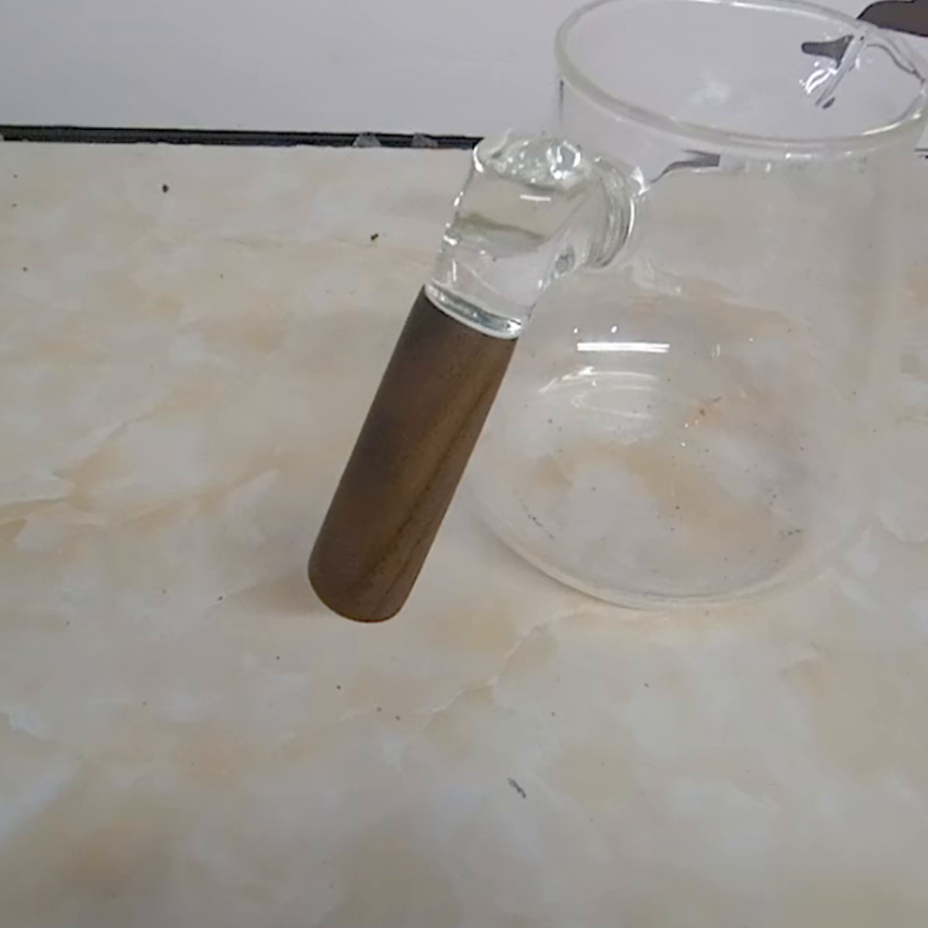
Question: How wide does the wooden handle seen at (446,371) measure? (in cm)
Answer: 2.1

Question: How far is the wooden handle seen at (446,371) from me, looking through this camera? (in cm)
Answer: 16.9

